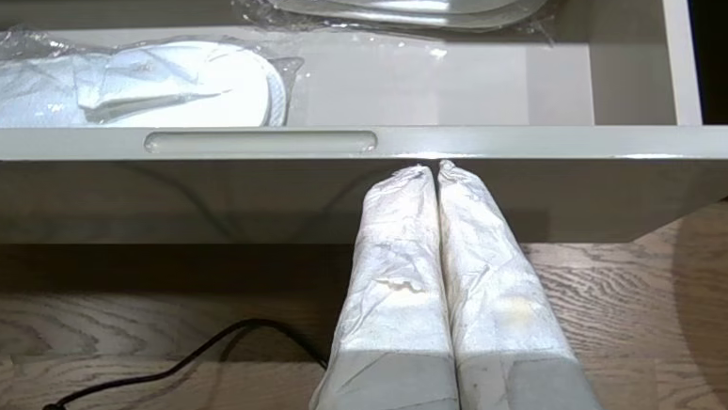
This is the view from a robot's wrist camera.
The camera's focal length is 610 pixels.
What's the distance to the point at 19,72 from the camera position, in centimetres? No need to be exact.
52cm

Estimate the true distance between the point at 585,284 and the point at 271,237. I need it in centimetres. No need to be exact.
56cm

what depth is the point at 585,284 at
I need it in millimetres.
864mm

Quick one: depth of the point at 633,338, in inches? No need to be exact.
33in

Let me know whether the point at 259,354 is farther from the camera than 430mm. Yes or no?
yes

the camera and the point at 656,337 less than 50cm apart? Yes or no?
no

